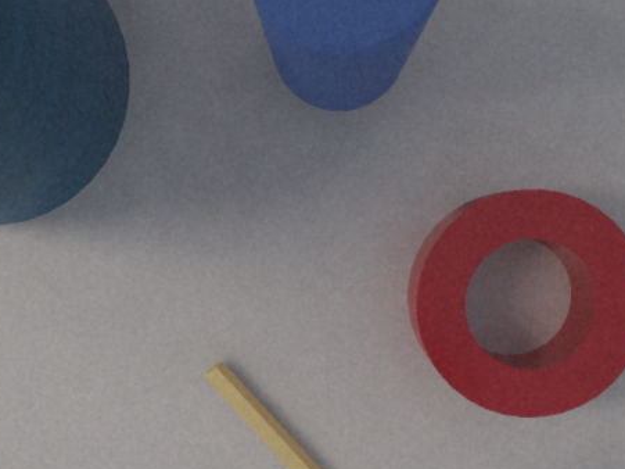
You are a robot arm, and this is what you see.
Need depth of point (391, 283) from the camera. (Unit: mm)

Along the camera's viewing axis, point (391, 283) is 193 mm out.

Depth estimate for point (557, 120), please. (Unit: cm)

The z-distance from the camera to point (557, 120) is 19.1 cm.

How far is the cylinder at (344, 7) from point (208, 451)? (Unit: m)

In the real scene, the cylinder at (344, 7) and point (208, 451) are separated by 0.126 m, point to point.

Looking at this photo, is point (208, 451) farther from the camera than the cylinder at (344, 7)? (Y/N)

Y

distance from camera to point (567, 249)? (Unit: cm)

The camera sees point (567, 249) at a depth of 17.4 cm.

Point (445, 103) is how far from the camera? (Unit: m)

The distance from the camera to point (445, 103) is 0.191 m.

